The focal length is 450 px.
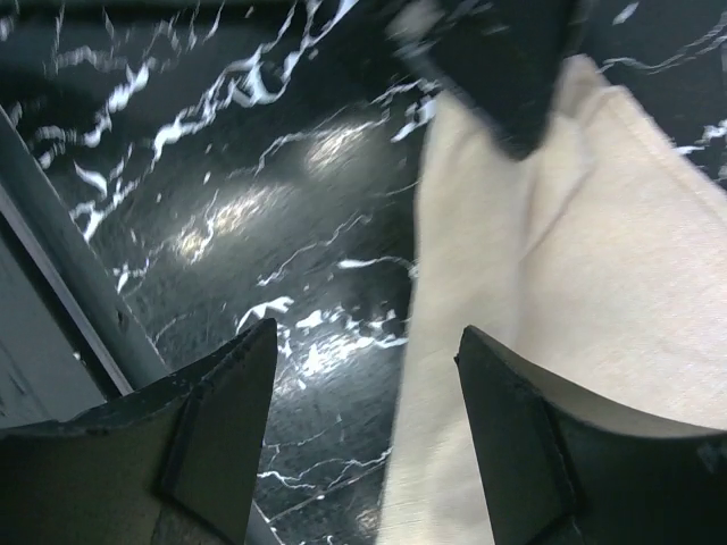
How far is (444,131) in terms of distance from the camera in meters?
0.21

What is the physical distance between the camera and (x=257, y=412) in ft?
0.41

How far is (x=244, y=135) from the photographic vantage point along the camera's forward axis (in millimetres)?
229

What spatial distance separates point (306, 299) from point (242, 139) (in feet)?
0.29

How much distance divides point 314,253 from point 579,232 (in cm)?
13.1

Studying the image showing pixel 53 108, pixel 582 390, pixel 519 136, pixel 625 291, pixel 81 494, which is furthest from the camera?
pixel 53 108

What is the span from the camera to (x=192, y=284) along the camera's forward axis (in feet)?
0.80

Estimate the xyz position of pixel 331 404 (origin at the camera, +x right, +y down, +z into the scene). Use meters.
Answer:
(-0.020, 0.068, 0.239)

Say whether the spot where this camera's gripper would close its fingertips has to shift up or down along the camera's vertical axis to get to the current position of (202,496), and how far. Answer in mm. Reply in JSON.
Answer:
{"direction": "down", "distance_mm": 23}

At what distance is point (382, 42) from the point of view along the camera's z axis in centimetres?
21.5

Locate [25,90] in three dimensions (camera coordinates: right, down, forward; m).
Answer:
(-0.190, -0.104, 0.245)

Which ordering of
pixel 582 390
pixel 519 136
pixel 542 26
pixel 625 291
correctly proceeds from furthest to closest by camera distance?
1. pixel 625 291
2. pixel 519 136
3. pixel 542 26
4. pixel 582 390

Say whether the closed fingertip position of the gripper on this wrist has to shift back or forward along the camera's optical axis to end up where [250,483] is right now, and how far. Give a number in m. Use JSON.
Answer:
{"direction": "back", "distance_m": 0.031}

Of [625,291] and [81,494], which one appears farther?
[625,291]

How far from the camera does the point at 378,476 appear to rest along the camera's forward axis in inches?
9.43

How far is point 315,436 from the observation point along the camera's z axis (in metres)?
0.24

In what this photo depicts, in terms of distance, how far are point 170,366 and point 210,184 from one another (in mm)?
105

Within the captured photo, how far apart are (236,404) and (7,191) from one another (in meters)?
0.24

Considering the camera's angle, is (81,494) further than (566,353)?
No

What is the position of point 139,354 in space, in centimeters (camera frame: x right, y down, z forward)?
(-13.1, 4.4, 25.3)

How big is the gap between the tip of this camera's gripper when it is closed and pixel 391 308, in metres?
0.08

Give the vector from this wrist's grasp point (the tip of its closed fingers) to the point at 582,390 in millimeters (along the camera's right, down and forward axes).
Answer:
(46, 4, -59)

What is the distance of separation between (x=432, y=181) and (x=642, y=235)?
10.2cm

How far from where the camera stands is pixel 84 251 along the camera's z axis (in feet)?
0.82

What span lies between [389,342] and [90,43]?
0.23 meters

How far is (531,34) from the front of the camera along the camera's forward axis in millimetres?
142

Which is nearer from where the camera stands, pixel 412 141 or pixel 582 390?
pixel 582 390
